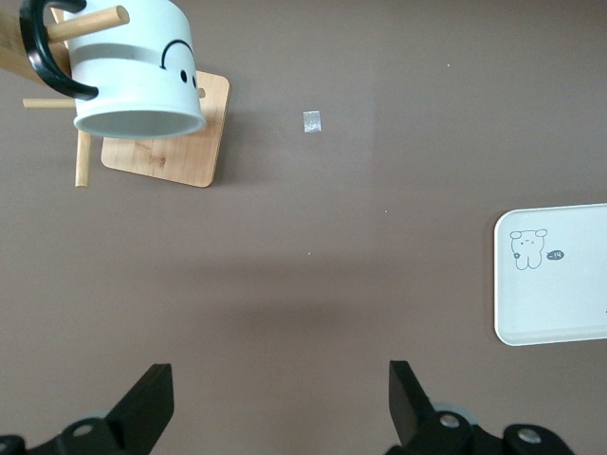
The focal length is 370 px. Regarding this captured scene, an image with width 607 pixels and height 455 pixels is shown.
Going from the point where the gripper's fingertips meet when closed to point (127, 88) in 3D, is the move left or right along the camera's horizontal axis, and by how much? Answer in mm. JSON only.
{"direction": "left", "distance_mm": 114}

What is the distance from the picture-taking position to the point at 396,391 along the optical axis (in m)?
0.136

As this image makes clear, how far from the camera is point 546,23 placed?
535mm

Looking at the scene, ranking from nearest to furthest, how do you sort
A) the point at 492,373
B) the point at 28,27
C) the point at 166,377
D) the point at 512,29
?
1. the point at 166,377
2. the point at 28,27
3. the point at 512,29
4. the point at 492,373

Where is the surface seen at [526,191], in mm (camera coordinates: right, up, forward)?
(341, 63, 565)

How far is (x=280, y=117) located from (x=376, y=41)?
0.177 m

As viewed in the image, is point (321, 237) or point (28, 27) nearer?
point (28, 27)

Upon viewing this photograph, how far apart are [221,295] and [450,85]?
468 mm

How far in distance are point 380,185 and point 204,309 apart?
331 millimetres

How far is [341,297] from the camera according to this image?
574 mm

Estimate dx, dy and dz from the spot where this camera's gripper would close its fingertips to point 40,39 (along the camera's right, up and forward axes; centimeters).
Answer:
(-14.7, 17.6, 5.1)

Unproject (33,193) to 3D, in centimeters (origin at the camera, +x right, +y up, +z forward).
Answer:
(-40.4, 5.6, 54.0)

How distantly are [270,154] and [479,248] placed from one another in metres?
0.354

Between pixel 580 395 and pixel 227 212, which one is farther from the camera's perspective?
pixel 580 395

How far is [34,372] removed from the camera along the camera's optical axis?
572 millimetres

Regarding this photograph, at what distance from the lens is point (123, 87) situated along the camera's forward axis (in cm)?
25.3

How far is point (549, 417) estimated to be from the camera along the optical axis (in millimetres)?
612

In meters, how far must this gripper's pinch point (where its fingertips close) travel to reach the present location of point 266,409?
0.488

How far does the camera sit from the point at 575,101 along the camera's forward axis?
55.0cm

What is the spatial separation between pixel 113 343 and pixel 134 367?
0.050 m

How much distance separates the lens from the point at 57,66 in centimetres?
22.6

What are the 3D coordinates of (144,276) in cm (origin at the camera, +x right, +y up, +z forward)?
(-24.7, -6.8, 56.0)

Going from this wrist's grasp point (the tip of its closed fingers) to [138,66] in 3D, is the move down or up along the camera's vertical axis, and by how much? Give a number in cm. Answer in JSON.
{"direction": "up", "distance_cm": 17.7}

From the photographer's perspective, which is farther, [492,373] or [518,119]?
[492,373]

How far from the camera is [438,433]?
0.099 metres

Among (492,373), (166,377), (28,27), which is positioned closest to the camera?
(166,377)

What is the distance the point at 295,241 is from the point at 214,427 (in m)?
0.332
